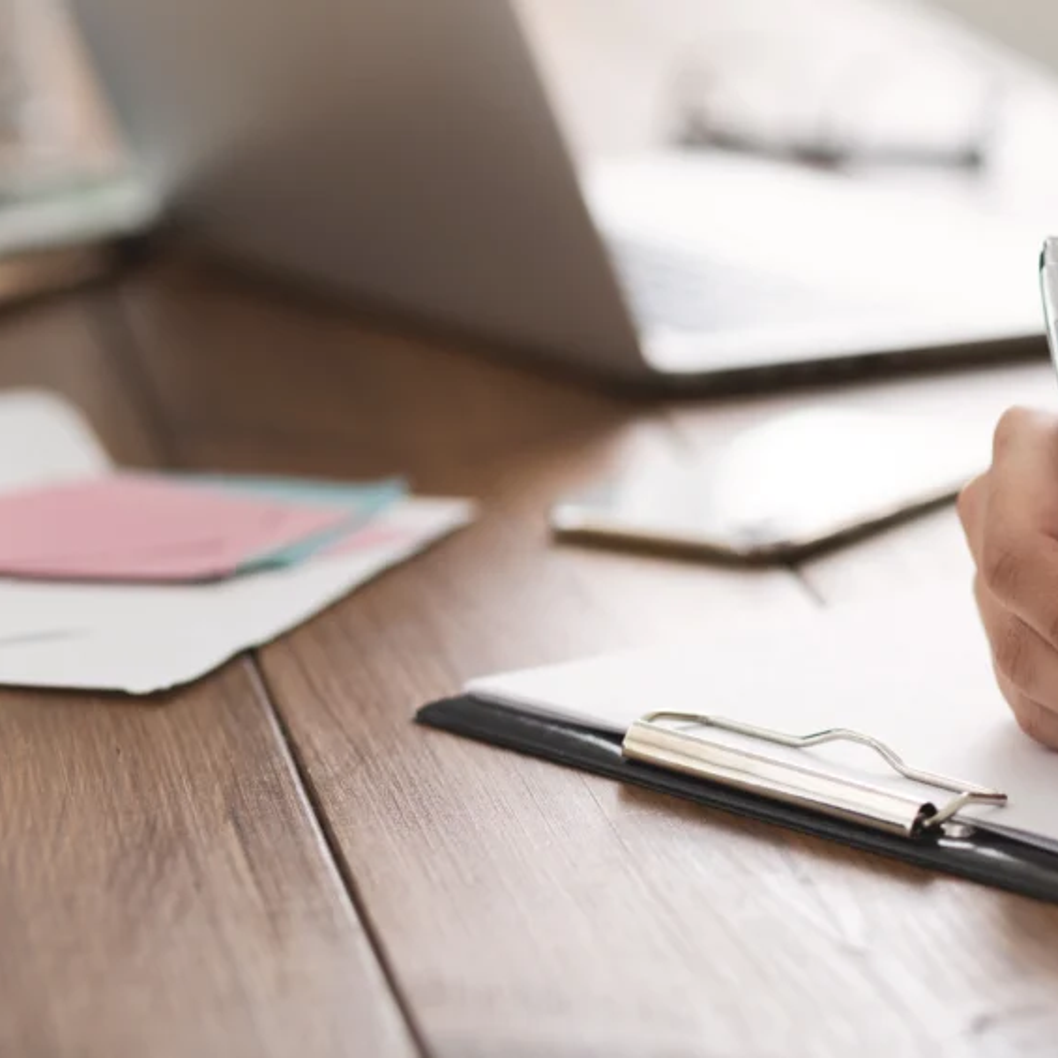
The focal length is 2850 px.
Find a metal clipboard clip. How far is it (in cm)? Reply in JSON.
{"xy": [798, 778], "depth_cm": 62.8}
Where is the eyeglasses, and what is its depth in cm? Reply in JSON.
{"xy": [837, 103], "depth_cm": 133.6}
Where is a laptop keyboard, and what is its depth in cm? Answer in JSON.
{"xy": [720, 293], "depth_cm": 103.1}
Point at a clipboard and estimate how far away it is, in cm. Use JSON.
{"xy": [1021, 860], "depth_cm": 60.1}
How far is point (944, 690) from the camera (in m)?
0.687
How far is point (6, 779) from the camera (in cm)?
65.6
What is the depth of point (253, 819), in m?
0.634
